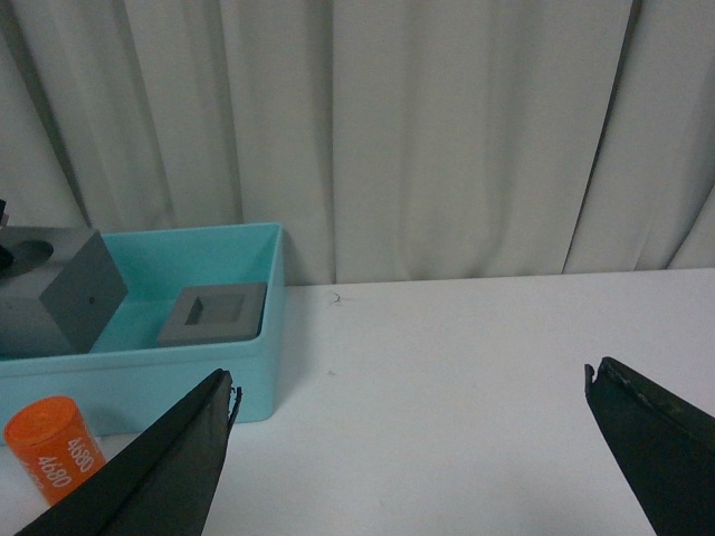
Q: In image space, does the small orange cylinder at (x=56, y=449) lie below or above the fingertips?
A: The small orange cylinder at (x=56, y=449) appears below the fingertips in the picture.
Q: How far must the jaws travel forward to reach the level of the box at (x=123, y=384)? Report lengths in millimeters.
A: Around 199 millimeters forward.
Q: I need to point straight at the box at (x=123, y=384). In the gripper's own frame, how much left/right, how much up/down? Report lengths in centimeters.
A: It's 20.7 centimeters to the left and 19.9 centimeters down in the gripper's frame.
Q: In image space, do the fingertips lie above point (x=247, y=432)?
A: Yes.
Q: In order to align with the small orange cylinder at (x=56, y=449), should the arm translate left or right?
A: Left for the small orange cylinder at (x=56, y=449).
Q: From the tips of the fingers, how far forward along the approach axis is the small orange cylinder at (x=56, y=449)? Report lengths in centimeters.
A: 13.5 centimeters or so.
